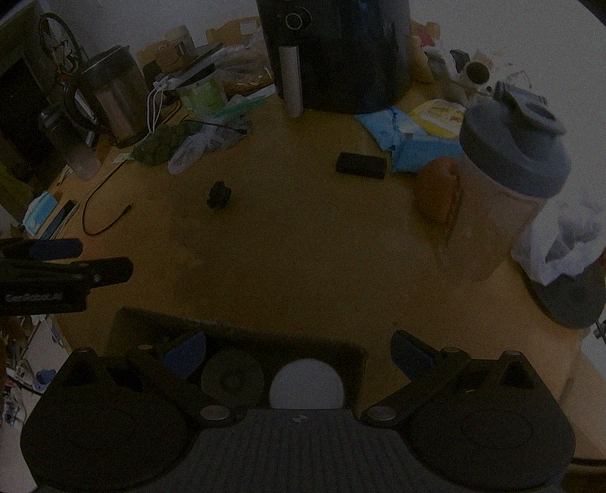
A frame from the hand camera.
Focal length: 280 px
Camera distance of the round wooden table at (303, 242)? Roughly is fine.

13 inches

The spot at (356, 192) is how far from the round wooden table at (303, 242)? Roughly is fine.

4 inches

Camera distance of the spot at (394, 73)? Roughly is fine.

15 inches

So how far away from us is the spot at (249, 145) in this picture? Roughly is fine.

18 inches

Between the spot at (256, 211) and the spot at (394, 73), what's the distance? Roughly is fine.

14 inches

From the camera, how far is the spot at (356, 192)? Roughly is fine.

14 inches

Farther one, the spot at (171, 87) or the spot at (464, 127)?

the spot at (171, 87)

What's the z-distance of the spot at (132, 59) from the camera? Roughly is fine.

18 inches

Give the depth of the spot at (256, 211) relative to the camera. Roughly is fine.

15 inches

